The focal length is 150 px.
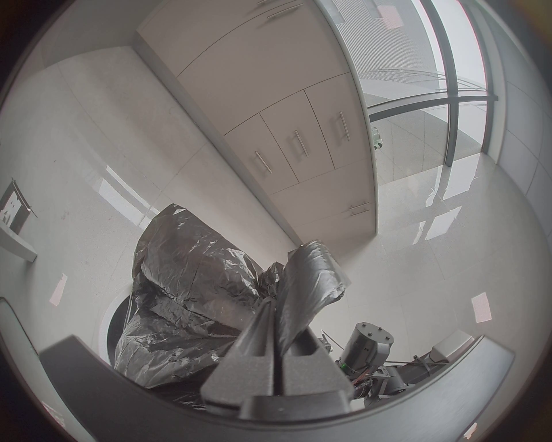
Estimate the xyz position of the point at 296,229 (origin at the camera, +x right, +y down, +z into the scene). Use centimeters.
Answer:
(16.9, 6.3, 120.6)

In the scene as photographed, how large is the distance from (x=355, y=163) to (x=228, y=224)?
75.5 cm

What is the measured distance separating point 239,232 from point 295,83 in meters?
0.741

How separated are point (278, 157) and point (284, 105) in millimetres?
262

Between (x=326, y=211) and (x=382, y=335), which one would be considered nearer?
(x=382, y=335)

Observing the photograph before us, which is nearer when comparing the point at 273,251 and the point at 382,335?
the point at 382,335

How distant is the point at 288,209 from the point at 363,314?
3.154 ft

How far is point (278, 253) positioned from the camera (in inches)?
43.50

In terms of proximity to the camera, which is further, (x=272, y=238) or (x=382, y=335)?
(x=272, y=238)

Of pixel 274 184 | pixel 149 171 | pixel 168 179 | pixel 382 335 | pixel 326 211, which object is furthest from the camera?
pixel 326 211

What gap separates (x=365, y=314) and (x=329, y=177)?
3.257 ft

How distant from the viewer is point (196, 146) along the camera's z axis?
0.637 meters

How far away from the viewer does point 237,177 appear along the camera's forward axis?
896 millimetres

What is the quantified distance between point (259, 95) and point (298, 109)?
18.1cm

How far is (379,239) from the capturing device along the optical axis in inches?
44.89

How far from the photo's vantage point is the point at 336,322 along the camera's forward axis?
949mm

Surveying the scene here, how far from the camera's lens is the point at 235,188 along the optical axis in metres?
0.849

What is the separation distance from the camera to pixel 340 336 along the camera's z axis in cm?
86.6

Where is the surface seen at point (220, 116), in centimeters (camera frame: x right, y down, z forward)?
(-26.1, -49.4, 59.0)

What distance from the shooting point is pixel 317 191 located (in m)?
0.904

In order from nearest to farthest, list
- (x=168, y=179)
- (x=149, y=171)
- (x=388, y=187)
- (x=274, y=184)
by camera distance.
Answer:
(x=149, y=171) < (x=168, y=179) < (x=274, y=184) < (x=388, y=187)

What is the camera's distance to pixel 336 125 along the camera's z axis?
23.45 inches

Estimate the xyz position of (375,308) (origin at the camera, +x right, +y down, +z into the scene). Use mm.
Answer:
(723, 630, 861)
